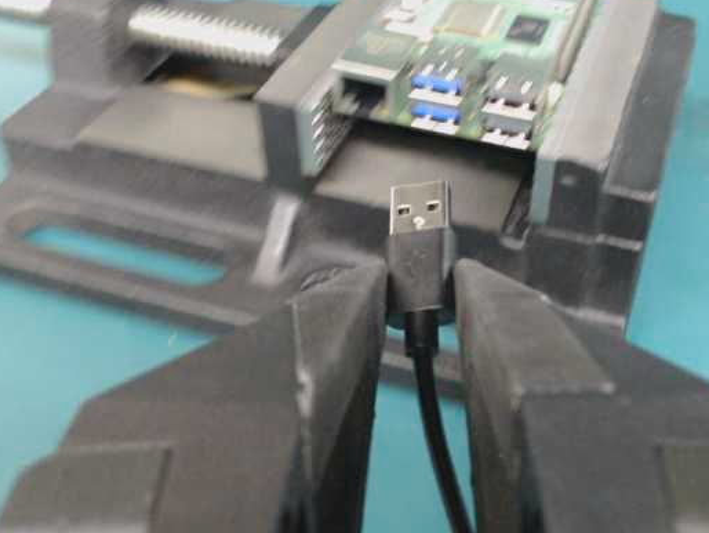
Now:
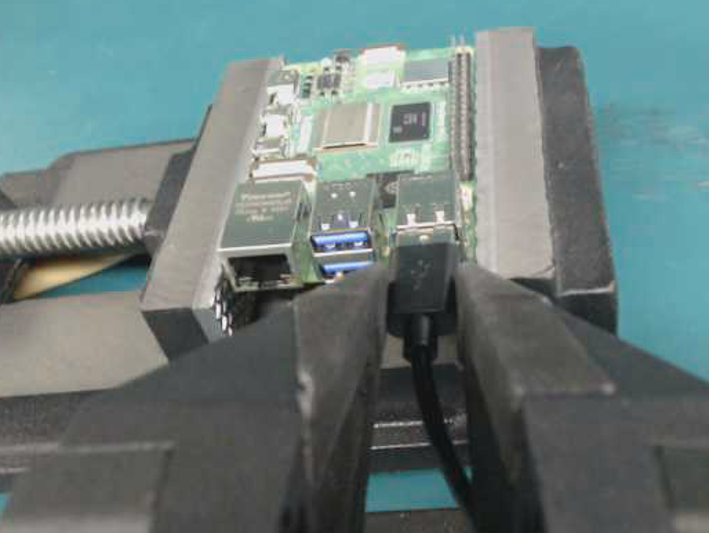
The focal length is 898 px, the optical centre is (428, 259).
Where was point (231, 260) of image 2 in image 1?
[340, 79]
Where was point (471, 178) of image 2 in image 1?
[563, 81]
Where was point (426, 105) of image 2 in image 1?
[547, 21]
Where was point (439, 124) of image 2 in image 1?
[552, 37]
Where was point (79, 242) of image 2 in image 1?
[215, 52]
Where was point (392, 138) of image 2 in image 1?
[507, 37]
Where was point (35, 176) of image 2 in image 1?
[195, 2]
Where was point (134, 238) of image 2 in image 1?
[262, 63]
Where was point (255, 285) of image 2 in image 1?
[354, 108]
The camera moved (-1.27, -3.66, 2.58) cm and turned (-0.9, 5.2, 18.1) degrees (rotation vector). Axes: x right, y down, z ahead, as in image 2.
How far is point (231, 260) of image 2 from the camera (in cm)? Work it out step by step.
In image 1: (340, 79)
Lens distortion: small
With the camera's turn undone = (340, 79) rotated by (0.9, -5.2, -18.1) degrees = (203, 111)
Disparity in y = 111 - 260 = -149 px
Pixels from centre = 111 - 259 = -148 px
Depth = (focal length × move down - pixels from centre × move ahead) / disparity = (898 × (-3.66) - (-148) × 2.58) / (-149) = (-3286.68 - (-381.84)) / (-149) = -2904.84 / (-149) = 19.5 cm
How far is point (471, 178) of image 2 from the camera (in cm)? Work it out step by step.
In image 1: (563, 81)
Lens distortion: small
With the camera's turn undone = (563, 81) rotated by (0.9, -5.2, -18.1) degrees = (418, 47)
Disparity in y = 47 - 178 = -131 px
Pixels from centre = 47 - 259 = -212 px
Depth = (focal length × move down - pixels from centre × move ahead) / disparity = (898 × (-3.66) - (-212) × 2.58) / (-131) = (-3286.68 - (-546.96)) / (-131) = -2739.72 / (-131) = 20.9 cm
